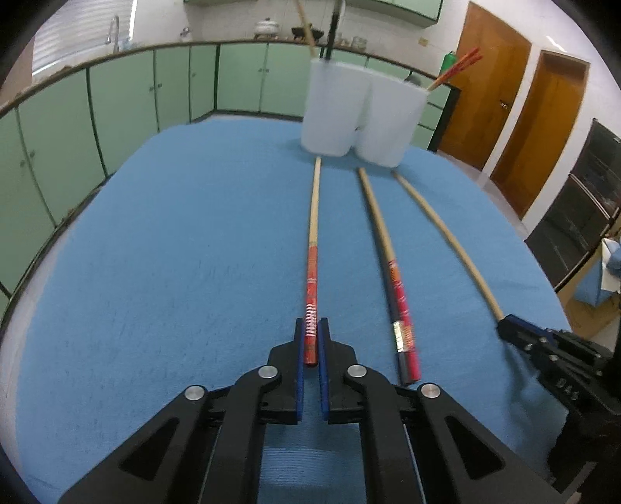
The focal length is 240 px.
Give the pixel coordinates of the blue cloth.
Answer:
(174, 252)

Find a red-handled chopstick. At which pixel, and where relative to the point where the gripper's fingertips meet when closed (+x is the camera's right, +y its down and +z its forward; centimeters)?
(313,232), offset (0.3, -5.8, 4.4)

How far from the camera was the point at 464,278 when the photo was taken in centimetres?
18.1

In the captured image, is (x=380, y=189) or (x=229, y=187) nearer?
(x=229, y=187)

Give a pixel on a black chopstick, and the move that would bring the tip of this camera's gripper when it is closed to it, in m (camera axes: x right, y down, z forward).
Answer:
(406,374), offset (0.054, 0.028, -0.015)

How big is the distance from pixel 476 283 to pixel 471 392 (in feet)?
0.342

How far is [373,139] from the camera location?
0.870ft

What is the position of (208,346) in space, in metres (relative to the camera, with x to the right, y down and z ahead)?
(-0.054, 0.044, 0.114)

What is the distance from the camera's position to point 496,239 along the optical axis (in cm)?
24.2

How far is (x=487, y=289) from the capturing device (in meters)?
0.170

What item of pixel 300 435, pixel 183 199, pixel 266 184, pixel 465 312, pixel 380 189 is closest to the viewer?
pixel 300 435

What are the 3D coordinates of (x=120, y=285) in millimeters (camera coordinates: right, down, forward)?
(-128, 15, 122)

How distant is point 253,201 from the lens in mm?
195

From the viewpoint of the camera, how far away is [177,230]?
161mm

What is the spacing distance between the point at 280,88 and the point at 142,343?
85.72 inches

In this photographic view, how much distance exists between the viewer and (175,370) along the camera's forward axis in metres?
0.101

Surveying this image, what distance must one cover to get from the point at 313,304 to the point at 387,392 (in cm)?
7.7

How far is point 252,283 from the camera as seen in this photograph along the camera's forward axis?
14.4cm

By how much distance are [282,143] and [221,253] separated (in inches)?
8.01

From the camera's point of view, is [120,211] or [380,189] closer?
[120,211]
